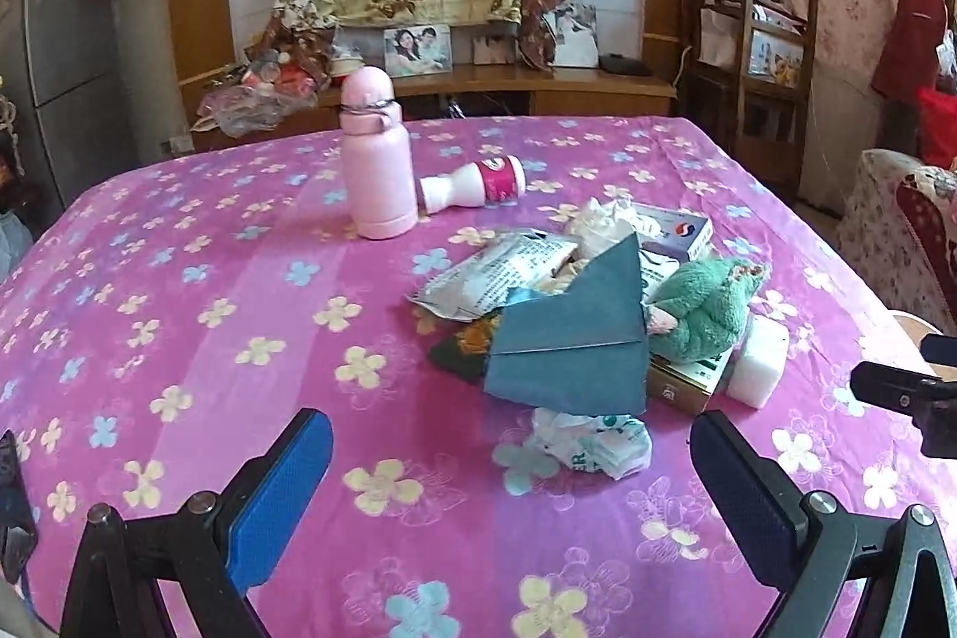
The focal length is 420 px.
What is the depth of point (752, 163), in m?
1.30
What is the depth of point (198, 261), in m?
0.39
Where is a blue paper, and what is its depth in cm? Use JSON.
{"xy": [572, 352], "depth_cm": 20.4}
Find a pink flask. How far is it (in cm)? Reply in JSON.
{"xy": [378, 169], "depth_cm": 36.3}
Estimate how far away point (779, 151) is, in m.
1.28
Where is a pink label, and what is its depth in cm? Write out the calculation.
Pixel: (500, 181)
Opposite edges: (493, 158), (503, 201)
Apparent span = sqrt((503 - 493)^2 + (201 - 158)^2) = 44 px
Real span: about 4.8 cm
Distance from the camera = focal length * real span / apparent span = 420 * 4.8 / 44 = 45.8 cm
